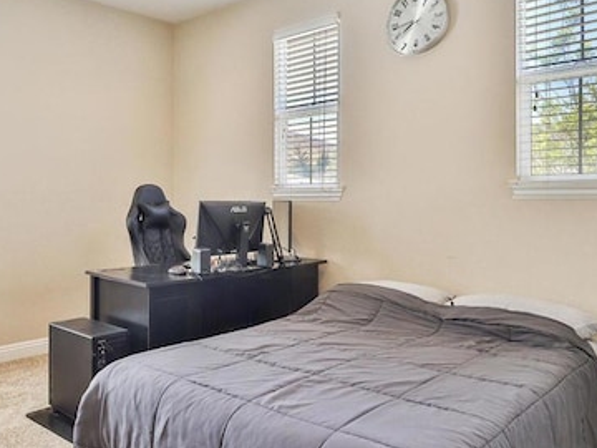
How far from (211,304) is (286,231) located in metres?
1.23

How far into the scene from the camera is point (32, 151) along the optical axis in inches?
159

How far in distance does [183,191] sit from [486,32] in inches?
110

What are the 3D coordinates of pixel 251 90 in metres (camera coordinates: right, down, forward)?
(-0.39, -1.07, 4.54)

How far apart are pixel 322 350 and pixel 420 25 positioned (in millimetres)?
2217

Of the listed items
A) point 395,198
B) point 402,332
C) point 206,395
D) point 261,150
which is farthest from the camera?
point 261,150

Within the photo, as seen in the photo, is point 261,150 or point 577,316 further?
point 261,150

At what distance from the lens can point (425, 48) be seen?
3.63m

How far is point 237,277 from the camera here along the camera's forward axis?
3383 millimetres

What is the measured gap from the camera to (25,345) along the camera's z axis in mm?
4031

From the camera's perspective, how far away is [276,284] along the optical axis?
3703 millimetres

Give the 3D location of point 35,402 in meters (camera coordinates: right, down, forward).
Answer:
(-1.55, 1.05, 3.16)

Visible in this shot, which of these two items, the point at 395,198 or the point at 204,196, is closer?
the point at 395,198

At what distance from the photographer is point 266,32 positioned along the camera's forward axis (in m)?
4.45

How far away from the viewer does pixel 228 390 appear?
75.9 inches

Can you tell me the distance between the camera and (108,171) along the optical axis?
4568 mm

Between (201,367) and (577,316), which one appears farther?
(577,316)

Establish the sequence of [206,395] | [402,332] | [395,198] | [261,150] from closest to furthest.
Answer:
[206,395]
[402,332]
[395,198]
[261,150]

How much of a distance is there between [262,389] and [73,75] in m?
3.36

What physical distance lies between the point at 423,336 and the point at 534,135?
4.27 ft

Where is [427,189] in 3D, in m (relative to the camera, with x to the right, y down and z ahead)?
(0.77, -0.21, 3.66)

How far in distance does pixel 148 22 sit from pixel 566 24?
3271 millimetres

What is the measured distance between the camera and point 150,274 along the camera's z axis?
3178mm
